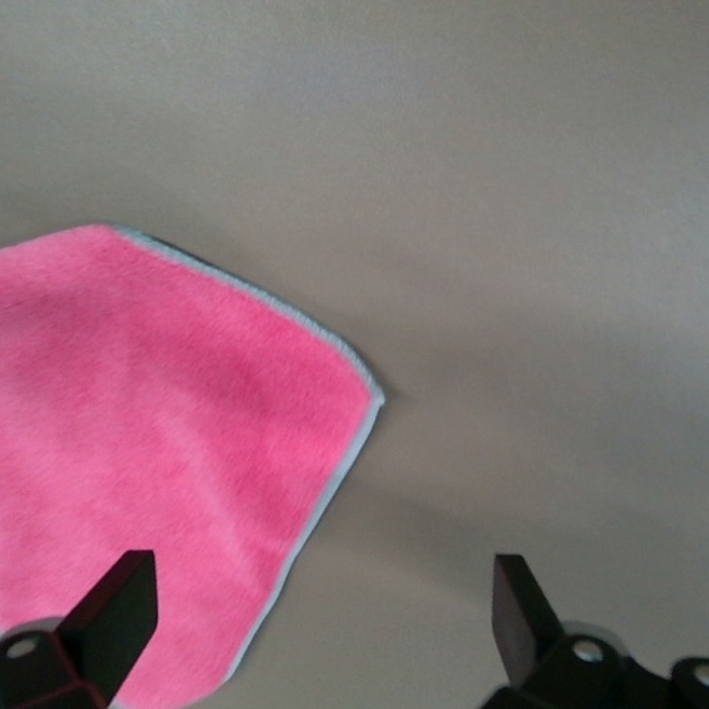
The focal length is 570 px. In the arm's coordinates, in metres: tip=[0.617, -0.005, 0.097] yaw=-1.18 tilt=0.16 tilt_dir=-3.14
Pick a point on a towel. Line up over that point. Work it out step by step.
Towel: pixel (104, 398)
Spot straight below the gripper: (354, 435)
Offset right in the image ≈ -0.114 m
Offset up in the image ≈ 0.015 m
Image right, in the arm's axes = (cos(yaw), sin(yaw)) = (cos(-1.18), sin(-1.18)) = (0.381, -0.925)
Image up, in the arm's axes = (-sin(yaw), cos(yaw)) = (0.925, 0.381)
Move = offset right × image right + offset up × image up = -0.114 × (0.381, -0.925) + 0.015 × (0.925, 0.381) = (-0.030, 0.111) m
New position = tip + move = (0.617, -0.005) + (-0.030, 0.111) = (0.587, 0.106) m
Distance to move = √((-0.030)² + 0.111²) = 0.115 m
Lined up to begin with (within 0.02 m)? 0.115 ≥ 0.02, so no
